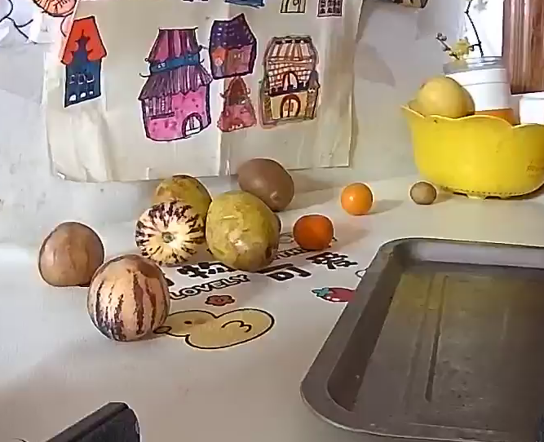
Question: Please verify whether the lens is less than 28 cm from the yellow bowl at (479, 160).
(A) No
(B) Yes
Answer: A

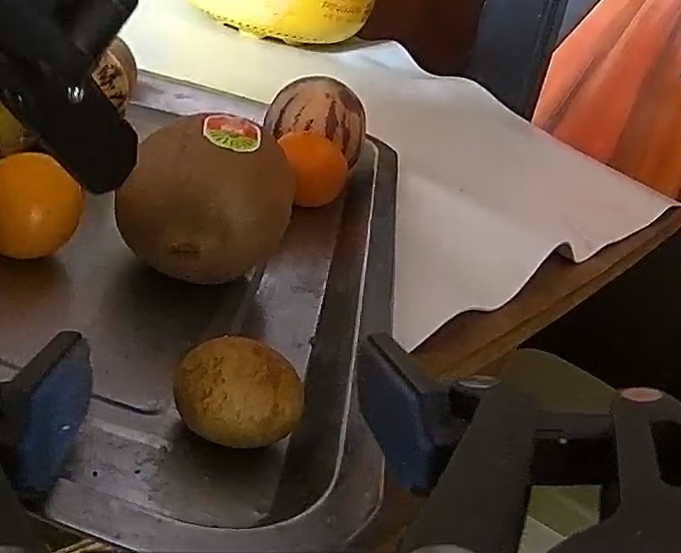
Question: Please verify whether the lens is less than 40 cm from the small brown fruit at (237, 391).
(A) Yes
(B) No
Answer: A

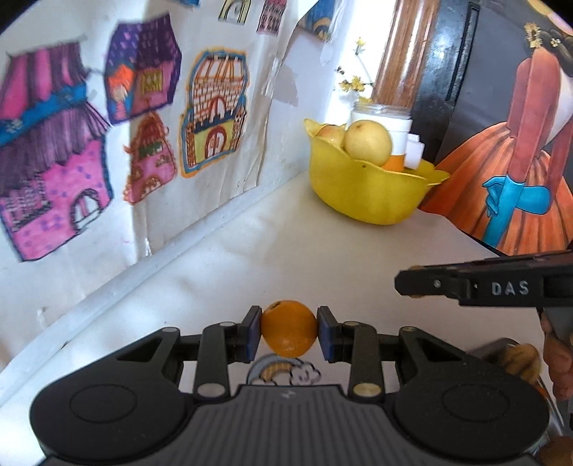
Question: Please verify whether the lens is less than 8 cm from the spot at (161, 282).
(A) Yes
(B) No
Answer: B

